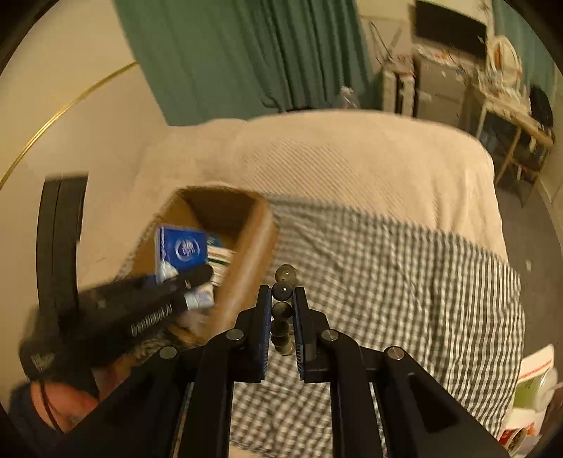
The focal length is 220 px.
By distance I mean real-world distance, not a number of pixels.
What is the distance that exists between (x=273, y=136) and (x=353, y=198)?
34.4 centimetres

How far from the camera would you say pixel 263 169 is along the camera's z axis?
0.594 meters

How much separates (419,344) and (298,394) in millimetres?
234

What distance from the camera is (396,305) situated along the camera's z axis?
355mm

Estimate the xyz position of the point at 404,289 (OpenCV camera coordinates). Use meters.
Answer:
(0.235, 0.097, 0.367)

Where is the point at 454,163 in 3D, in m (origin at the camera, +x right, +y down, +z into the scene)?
(0.489, -0.217, 0.448)

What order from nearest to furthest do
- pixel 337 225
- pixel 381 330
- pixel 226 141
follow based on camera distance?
pixel 381 330
pixel 337 225
pixel 226 141

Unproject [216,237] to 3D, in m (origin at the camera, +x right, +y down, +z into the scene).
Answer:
(-0.161, -0.004, 0.500)

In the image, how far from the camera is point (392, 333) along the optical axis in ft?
1.079

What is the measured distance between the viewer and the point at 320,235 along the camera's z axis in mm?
461

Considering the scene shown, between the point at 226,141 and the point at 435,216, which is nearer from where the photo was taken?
the point at 435,216

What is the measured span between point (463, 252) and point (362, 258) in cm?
24.8

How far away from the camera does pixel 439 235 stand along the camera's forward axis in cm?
39.4

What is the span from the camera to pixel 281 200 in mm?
533

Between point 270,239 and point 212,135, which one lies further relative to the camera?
point 212,135

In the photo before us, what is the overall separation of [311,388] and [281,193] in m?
0.446

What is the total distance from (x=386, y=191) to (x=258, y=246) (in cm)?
33.3

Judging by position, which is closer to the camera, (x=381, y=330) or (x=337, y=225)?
(x=381, y=330)

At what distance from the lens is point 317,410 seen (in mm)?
274

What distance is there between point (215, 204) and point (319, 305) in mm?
294

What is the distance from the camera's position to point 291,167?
56.5 centimetres

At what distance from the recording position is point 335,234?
455 millimetres

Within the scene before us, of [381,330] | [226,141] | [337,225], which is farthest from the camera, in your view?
[226,141]
